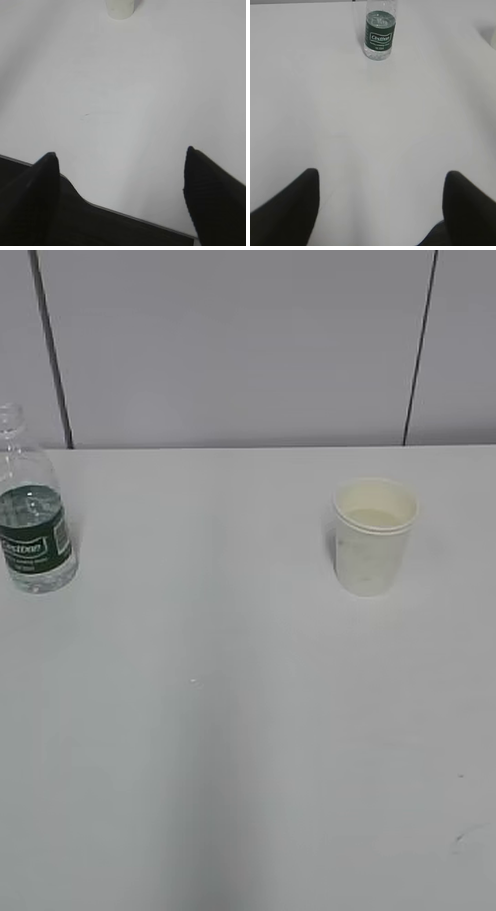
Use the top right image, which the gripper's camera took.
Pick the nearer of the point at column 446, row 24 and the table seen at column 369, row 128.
the table seen at column 369, row 128

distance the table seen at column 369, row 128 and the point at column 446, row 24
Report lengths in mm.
369mm

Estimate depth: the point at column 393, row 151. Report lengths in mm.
384mm

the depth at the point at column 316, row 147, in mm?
381mm

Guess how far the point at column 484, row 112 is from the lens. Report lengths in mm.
442mm

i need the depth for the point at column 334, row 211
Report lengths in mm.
327mm

